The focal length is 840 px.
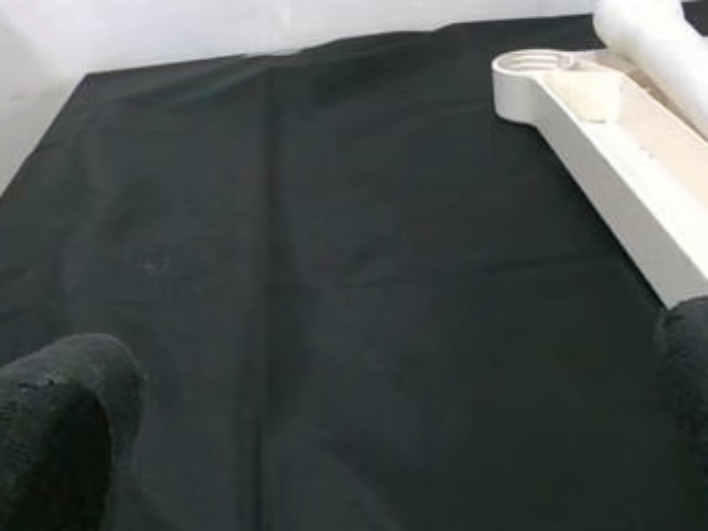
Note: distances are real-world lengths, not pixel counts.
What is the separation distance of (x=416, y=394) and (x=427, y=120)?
279mm

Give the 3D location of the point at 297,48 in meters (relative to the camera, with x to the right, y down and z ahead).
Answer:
(-0.052, -0.192, 0.742)

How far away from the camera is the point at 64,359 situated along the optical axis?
0.287 ft

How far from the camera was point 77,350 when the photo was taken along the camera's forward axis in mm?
91

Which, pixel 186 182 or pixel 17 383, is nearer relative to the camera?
pixel 17 383

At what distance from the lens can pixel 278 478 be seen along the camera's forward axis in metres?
0.298

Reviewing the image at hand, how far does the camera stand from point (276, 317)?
384 mm

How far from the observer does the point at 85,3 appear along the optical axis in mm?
711

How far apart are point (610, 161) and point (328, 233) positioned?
14.8 centimetres

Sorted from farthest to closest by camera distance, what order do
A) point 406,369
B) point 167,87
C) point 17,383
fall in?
point 167,87, point 406,369, point 17,383

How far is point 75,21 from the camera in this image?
720 mm

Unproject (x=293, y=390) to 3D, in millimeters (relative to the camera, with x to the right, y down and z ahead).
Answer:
(-25, 51, 340)

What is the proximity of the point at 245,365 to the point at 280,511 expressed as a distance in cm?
8.4

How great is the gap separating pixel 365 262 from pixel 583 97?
0.597ft

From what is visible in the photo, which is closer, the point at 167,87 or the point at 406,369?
the point at 406,369

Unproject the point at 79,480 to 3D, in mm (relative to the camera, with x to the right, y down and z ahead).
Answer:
(-27, 21, 80)

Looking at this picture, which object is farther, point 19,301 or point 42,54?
point 42,54

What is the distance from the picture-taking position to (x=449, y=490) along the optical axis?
287mm

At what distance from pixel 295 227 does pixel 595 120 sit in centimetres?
18.9

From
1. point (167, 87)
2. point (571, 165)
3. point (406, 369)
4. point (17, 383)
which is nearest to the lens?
point (17, 383)

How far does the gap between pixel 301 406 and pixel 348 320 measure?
6.0cm

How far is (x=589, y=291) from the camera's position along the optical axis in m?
0.381

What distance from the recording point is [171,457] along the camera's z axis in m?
0.311
